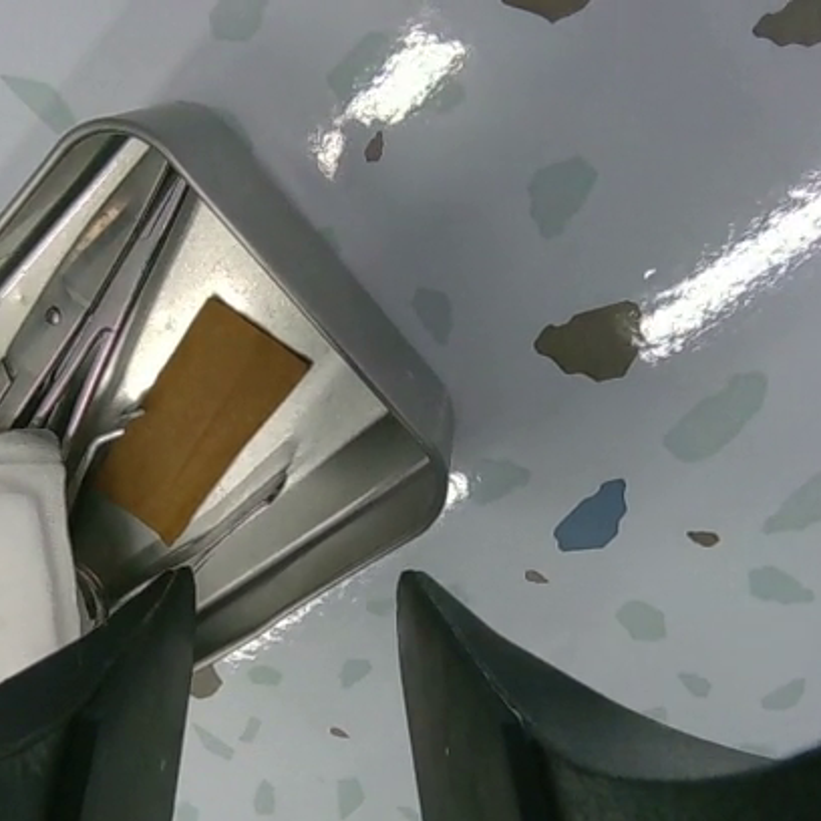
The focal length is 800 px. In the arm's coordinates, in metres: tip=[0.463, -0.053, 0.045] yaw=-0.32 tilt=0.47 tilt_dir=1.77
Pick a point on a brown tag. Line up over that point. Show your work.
Brown tag: at (230, 373)
Where the gripper would land: (329, 516)
Offset right in the image: about -0.020 m
Offset up in the image: about 0.032 m
Image right, in the arm's axes = (cos(yaw), sin(yaw)) = (cos(-0.32), sin(-0.32)) = (0.949, -0.315)
Image up, in the arm's axes = (-sin(yaw), cos(yaw)) = (0.315, 0.949)
Move = offset right * image right + offset up * image up = -0.020 * (0.949, -0.315) + 0.032 * (0.315, 0.949) = (-0.009, 0.037) m
Goal = tip + move = (0.463, -0.053) + (-0.009, 0.037) = (0.454, -0.016) m
Length of the move = sqrt((-0.009)^2 + 0.037^2) = 0.038 m
Lined up before the move (within 0.02 m)? 0.038 >= 0.02, so no
